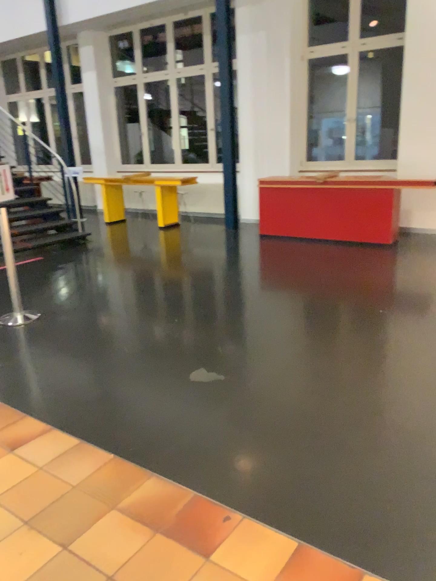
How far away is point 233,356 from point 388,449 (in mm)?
1330

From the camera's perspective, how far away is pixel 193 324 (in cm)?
399

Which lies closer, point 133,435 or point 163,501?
point 163,501

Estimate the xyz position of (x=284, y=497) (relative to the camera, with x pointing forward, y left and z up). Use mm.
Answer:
(2016, -282, -898)

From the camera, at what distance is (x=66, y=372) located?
10.7 ft

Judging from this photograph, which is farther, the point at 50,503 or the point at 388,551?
the point at 50,503

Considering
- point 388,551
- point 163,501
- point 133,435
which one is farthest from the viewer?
point 133,435

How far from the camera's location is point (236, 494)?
6.72 ft

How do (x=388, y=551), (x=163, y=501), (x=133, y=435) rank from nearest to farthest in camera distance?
1. (x=388, y=551)
2. (x=163, y=501)
3. (x=133, y=435)

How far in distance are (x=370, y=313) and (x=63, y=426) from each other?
104 inches

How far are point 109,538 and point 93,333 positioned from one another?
220 cm

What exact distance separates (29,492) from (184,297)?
8.87ft

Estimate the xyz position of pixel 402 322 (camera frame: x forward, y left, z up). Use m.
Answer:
(3.84, -1.48, -0.31)

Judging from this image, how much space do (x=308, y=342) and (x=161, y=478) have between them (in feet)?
5.72

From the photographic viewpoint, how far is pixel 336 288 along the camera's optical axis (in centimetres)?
475

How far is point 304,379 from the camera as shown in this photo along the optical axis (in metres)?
3.03

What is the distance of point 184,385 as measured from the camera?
2996mm

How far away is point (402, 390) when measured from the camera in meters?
2.83

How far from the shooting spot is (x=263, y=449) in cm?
233

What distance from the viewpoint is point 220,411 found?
270 centimetres

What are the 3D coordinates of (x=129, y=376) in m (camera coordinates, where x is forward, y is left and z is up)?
(3.15, 0.58, -0.61)

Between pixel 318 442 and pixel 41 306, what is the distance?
3170mm
